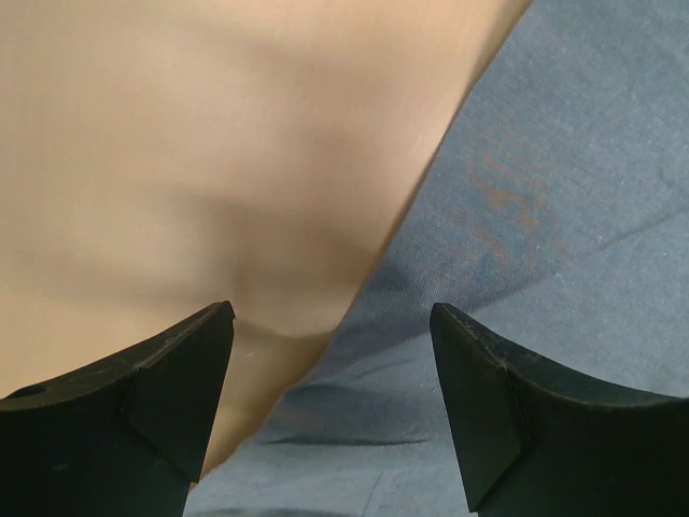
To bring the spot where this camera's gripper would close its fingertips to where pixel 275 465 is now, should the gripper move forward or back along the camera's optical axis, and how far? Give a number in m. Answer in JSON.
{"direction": "forward", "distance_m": 0.028}

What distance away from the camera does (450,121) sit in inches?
5.43

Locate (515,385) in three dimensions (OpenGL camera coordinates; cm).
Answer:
(3.1, -2.2, -7.7)

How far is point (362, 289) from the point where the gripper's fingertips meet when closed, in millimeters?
15

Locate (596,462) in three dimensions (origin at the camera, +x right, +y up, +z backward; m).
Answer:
(0.033, -0.027, -0.056)

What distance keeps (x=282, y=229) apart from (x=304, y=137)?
0.032 m

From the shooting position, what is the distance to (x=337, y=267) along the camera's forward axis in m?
0.153

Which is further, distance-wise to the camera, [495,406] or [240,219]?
[240,219]

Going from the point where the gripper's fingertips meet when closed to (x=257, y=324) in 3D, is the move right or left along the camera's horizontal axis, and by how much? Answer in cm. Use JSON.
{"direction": "left", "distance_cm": 2.8}

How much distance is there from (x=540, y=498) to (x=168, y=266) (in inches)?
5.13

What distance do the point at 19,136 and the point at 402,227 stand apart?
0.126m

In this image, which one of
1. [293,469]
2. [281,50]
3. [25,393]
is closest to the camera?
[25,393]

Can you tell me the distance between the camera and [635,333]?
0.171 m

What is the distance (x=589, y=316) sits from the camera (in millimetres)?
165

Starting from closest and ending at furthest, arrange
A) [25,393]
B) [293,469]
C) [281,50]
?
[25,393], [281,50], [293,469]

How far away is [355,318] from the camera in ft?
0.522

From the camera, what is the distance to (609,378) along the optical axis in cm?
17.9

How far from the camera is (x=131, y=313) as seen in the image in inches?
6.08

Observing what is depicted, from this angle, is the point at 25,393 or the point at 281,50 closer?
the point at 25,393

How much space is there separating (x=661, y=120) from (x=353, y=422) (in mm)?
156

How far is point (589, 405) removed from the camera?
0.177 feet

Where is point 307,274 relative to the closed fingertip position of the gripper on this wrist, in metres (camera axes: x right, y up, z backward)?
(-0.009, 0.013, -0.004)

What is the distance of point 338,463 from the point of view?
0.592 ft

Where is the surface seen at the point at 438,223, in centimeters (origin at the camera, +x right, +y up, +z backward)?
(3.2, 1.4, -14.6)

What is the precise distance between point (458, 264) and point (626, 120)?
72 millimetres

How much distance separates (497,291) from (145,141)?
13.3cm

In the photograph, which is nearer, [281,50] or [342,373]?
[281,50]
